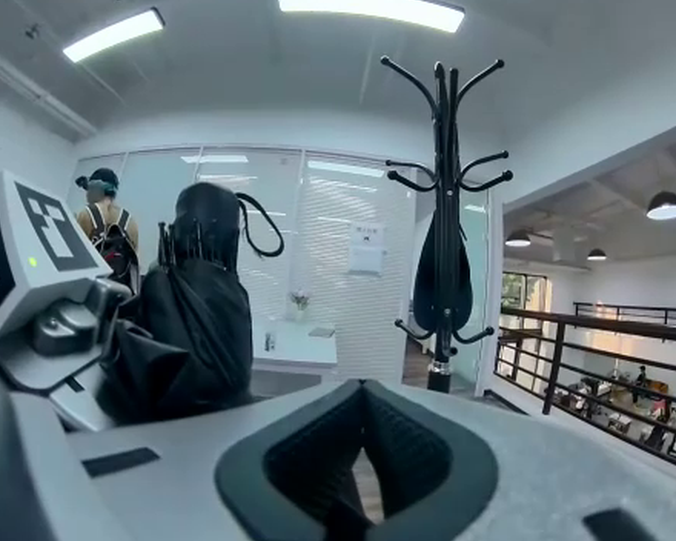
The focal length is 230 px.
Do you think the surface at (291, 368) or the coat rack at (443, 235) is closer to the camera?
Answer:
the coat rack at (443, 235)
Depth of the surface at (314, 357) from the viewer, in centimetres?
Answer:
approx. 117.8 centimetres
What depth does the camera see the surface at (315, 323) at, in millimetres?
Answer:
approx. 2069 millimetres
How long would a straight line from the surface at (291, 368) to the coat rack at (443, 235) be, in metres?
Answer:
approx. 0.972 metres
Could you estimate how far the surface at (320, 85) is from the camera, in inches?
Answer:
approx. 86.5 inches
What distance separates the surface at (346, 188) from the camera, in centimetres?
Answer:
approx. 216.4 centimetres
